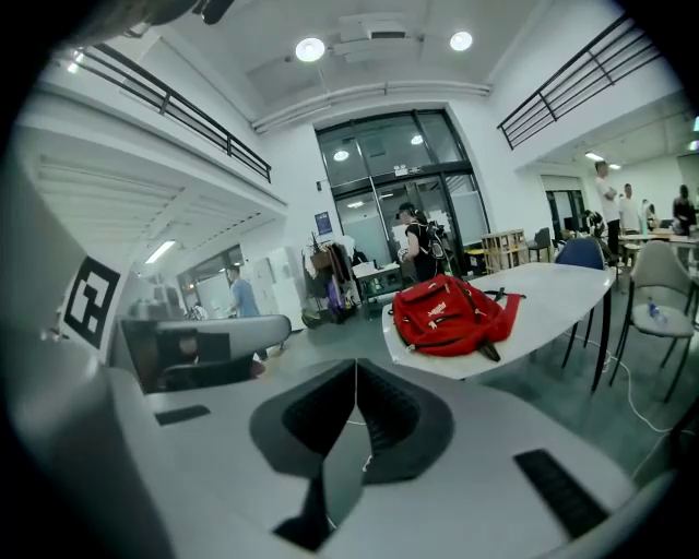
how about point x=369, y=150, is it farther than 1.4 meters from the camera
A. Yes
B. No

A.

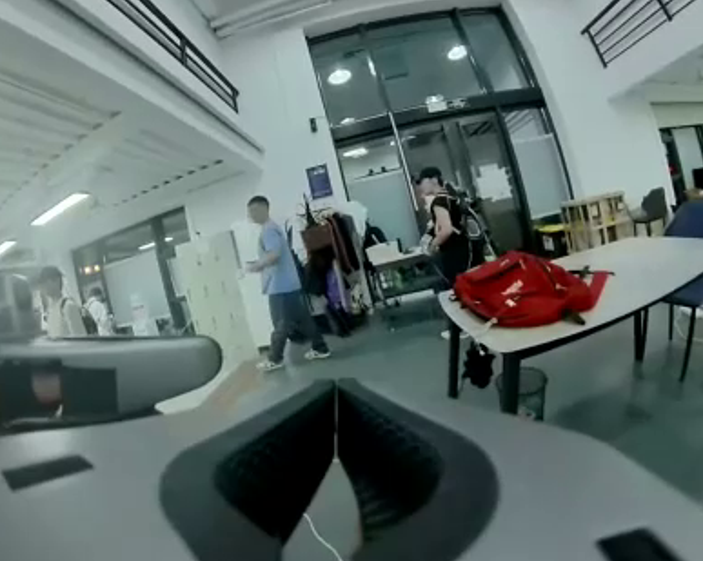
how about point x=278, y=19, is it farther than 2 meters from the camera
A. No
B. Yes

B.

